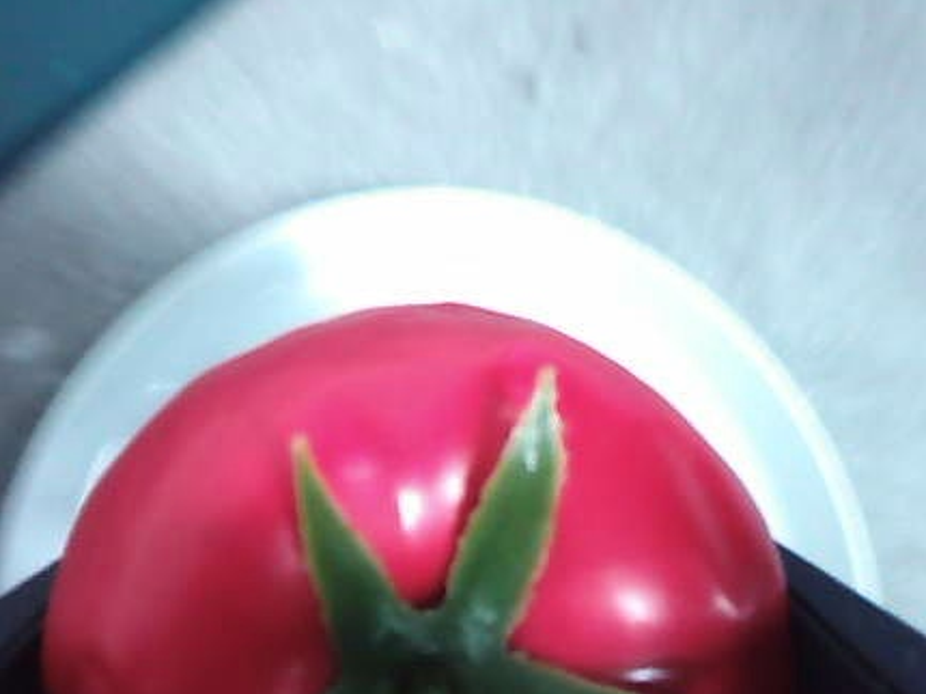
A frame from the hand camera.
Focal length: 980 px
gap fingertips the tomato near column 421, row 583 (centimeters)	3.4
